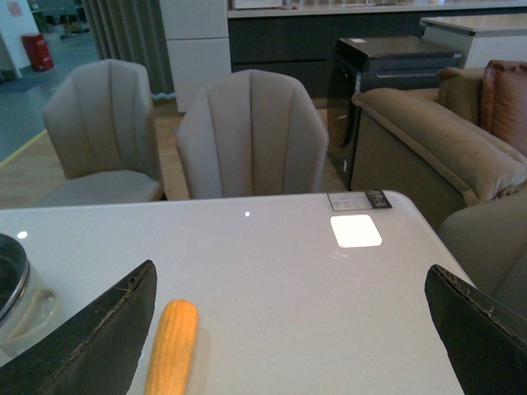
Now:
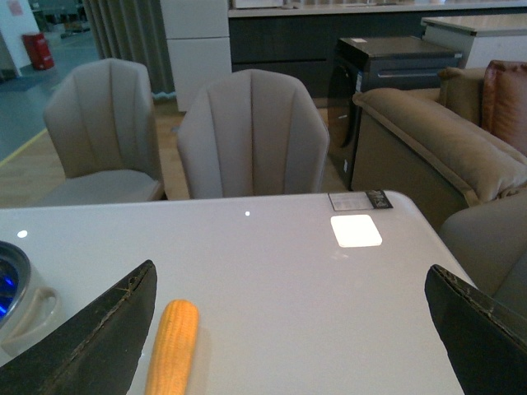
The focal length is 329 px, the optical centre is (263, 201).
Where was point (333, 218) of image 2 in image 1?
[332, 218]
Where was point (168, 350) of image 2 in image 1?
[167, 350]
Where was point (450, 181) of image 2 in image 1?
[450, 181]
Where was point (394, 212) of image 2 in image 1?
[393, 212]
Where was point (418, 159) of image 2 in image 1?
[418, 159]
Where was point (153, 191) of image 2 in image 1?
[153, 191]
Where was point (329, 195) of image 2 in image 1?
[328, 195]
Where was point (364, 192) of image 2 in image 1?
[363, 192]
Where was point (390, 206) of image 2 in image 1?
[389, 206]
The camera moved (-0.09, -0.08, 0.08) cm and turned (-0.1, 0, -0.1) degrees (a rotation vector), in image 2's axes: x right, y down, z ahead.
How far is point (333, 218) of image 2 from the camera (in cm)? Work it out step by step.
In image 1: (332, 218)
Lens distortion: small
With the camera's turn undone = (332, 218) rotated by (0.1, 0, 0.1) degrees = (332, 218)
Shift in x = 332 - 333 = -1 px, too small to triangulate
Estimated depth ≈ 71.8 cm
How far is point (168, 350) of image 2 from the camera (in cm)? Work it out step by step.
In image 1: (167, 350)
Lens distortion: small
With the camera's turn undone = (167, 350) rotated by (0.1, 0, 0.1) degrees = (167, 349)
Shift in x = 167 - 168 = -1 px, too small to triangulate
Estimated depth ≈ 39.5 cm
